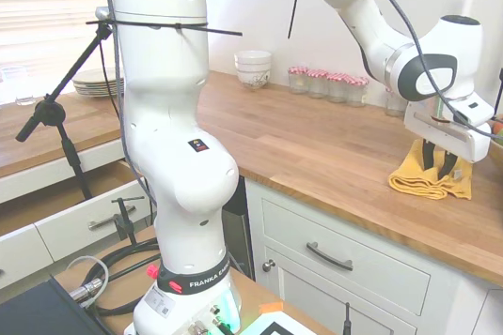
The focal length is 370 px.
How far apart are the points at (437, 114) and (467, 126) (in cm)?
6.4
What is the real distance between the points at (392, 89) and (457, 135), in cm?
17.3
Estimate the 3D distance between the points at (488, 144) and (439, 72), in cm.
18.5
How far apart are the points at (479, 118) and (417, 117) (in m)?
0.153
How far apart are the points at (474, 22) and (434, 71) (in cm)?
10.2
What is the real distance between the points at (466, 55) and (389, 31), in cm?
14.8
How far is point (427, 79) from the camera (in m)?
0.625
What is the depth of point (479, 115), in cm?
67.2
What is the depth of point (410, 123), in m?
0.827
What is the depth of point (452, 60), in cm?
62.2
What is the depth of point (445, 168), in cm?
80.1
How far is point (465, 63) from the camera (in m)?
0.642
